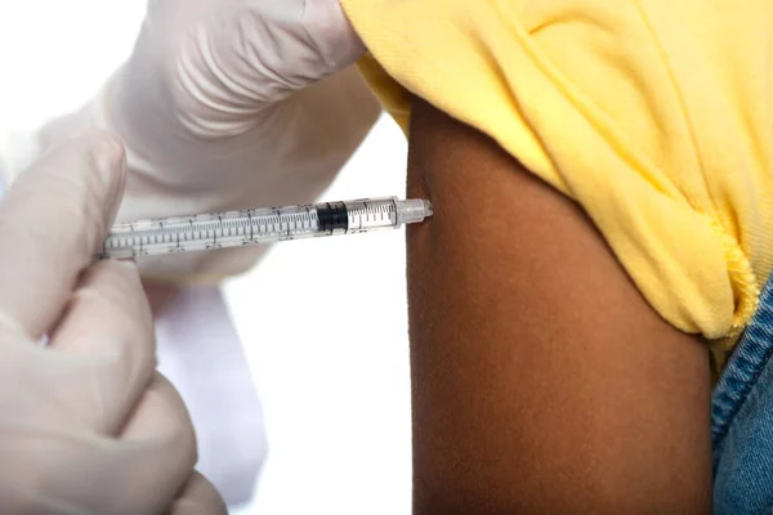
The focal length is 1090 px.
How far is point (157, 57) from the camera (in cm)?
25.4
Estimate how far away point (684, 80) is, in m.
0.193
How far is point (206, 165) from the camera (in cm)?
27.6
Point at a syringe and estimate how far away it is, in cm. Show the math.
Pixel: (259, 225)
Edges: (104, 243), (429, 207)
Size in pixels = sqrt((429 - 104)^2 + (243 - 207)^2) = 327 px
True size: about 7.2 cm
Depth = focal length * true size / size in pixels = 1090 * 7.2 / 327 = 24.0 cm
